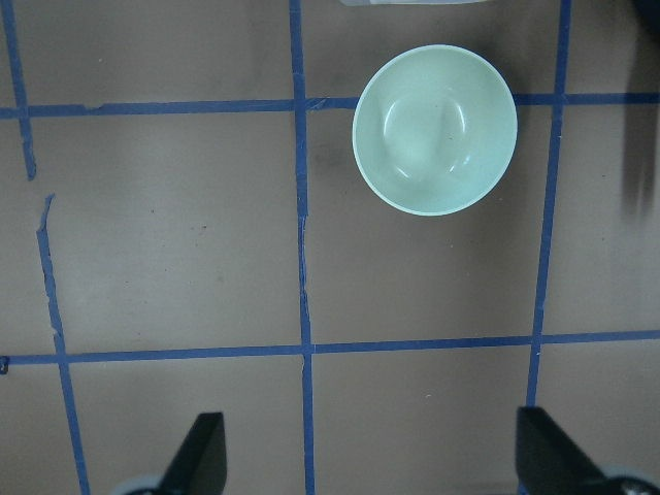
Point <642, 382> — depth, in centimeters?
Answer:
It's roughly 51.8 centimeters from the lens.
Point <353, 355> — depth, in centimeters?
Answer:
It's roughly 49.7 centimeters from the lens.
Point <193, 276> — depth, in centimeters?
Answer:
It's roughly 46.9 centimeters from the lens.
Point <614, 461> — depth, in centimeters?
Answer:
It's roughly 54.1 centimeters from the lens.
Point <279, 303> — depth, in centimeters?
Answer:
It's roughly 48.0 centimeters from the lens.
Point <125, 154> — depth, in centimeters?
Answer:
It's roughly 43.9 centimeters from the lens.
